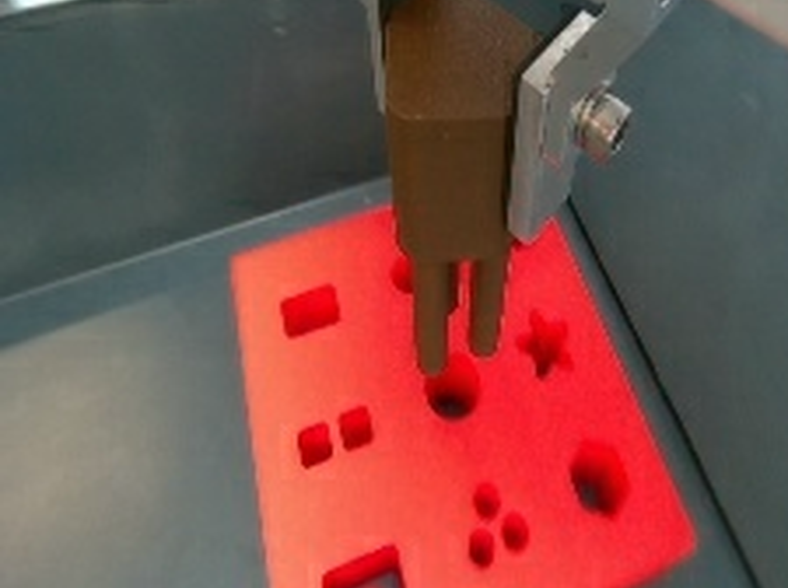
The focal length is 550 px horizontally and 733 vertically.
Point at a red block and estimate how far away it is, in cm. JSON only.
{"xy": [418, 533], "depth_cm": 30.1}
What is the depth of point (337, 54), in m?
0.419
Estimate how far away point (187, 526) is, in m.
0.345
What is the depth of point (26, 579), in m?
0.327
